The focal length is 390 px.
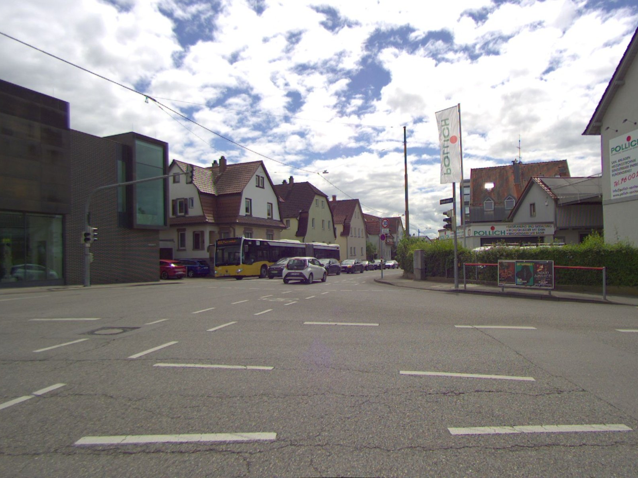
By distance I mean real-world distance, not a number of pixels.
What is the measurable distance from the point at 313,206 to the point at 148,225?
1029 inches

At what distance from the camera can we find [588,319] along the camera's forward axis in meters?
7.93

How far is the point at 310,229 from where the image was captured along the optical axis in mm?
50472

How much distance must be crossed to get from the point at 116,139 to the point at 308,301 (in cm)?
2135

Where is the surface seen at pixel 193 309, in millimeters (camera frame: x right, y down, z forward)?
(-2970, 1626, 9564)

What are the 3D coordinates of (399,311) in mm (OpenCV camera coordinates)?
(1934, 1666, 9227)

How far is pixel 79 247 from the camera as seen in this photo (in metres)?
24.1

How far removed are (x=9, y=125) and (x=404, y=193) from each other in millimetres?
24021

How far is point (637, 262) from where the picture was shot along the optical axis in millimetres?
12900

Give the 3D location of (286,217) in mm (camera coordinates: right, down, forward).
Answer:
(-4091, -2655, 50232)

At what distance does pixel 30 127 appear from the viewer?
2152cm

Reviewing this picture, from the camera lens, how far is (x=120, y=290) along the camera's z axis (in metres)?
15.3

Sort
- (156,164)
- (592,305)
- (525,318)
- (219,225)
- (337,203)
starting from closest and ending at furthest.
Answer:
(525,318)
(592,305)
(156,164)
(219,225)
(337,203)

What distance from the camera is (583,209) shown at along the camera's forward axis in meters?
25.2

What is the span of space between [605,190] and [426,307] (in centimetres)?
1704

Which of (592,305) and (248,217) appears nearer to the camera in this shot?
(592,305)

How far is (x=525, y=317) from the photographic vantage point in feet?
27.1

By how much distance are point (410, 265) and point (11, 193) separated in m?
21.1

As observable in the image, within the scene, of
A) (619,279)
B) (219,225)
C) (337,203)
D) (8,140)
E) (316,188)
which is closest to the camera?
(619,279)

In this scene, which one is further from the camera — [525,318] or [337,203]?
[337,203]

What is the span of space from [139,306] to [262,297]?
3.40m

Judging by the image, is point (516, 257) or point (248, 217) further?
point (248, 217)

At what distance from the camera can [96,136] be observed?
25.4 meters
